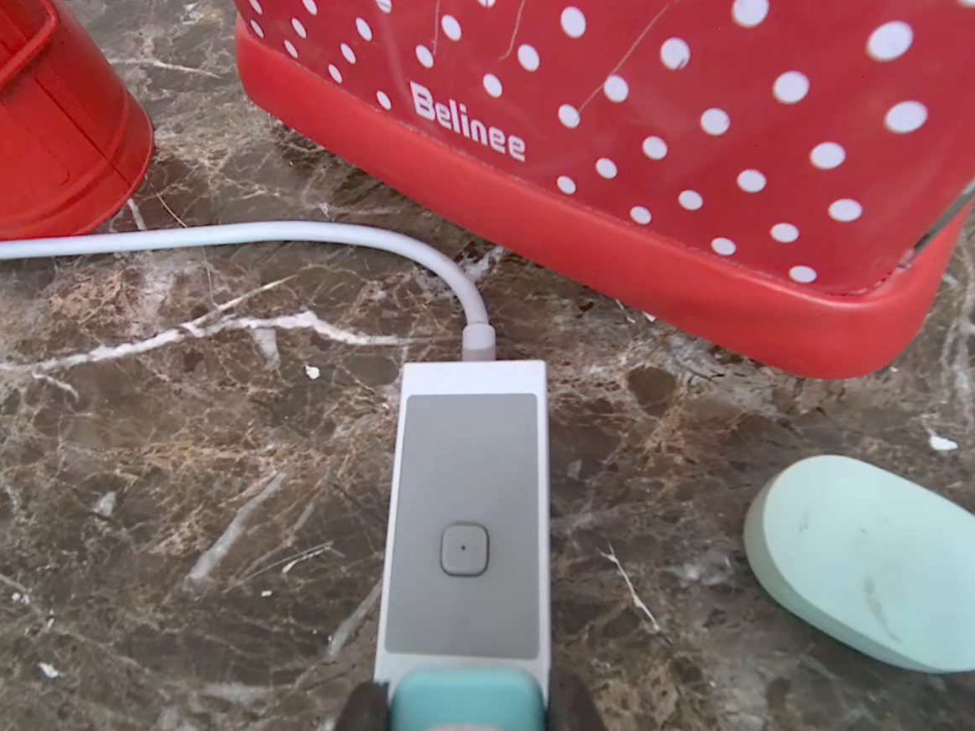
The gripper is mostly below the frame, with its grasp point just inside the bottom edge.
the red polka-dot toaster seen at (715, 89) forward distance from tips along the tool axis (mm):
74
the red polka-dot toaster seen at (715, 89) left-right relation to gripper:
right
